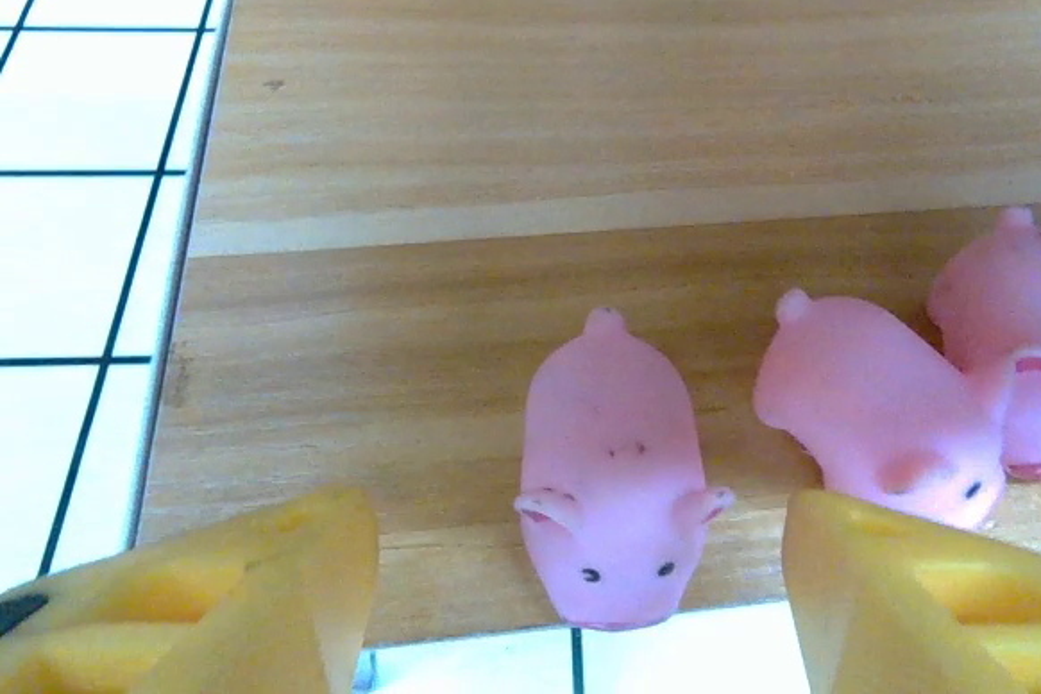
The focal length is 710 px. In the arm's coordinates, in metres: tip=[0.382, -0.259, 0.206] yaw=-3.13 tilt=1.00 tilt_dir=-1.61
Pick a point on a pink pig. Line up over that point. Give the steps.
Pink pig: pixel (609, 462)
Going straight down, the gripper lands at: (572, 541)
Gap right in the picture: about 0.005 m
Gap up in the picture: about 0.012 m
Picture right, in the arm's axes = (cos(yaw), sin(yaw)) = (cos(-3.13), sin(-3.13)) = (-1.000, -0.012)
Picture up, in the arm's axes = (-sin(yaw), cos(yaw)) = (0.012, -1.000)
Move = gap right * picture right + gap up * picture up = 0.005 * (-1.000, -0.012) + 0.012 * (0.012, -1.000) = (-0.005, -0.012) m
New position = tip + move = (0.382, -0.259) + (-0.005, -0.012) = (0.377, -0.271) m
Length of the move = sqrt((-0.005)^2 + (-0.012)^2) = 0.013 m
Lined up before moving (within 0.02 m)? 0.013 < 0.02, so yes
